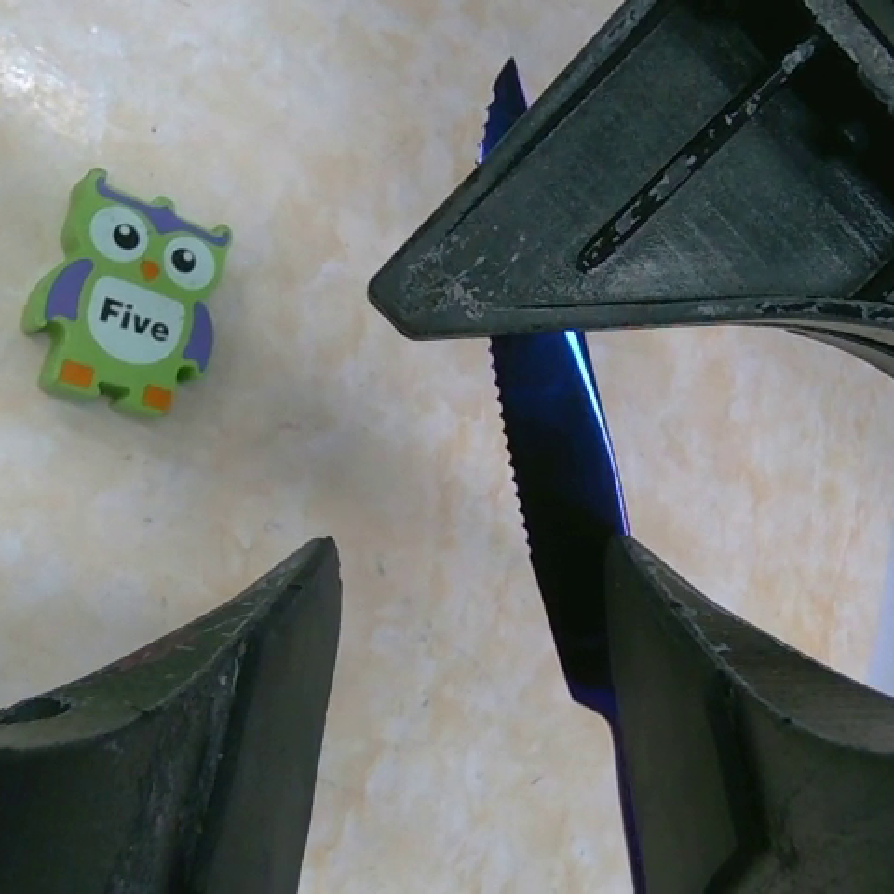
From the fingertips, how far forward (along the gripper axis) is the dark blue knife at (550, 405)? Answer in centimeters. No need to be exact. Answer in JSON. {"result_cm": 2}
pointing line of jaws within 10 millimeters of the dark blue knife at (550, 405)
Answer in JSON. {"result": false}
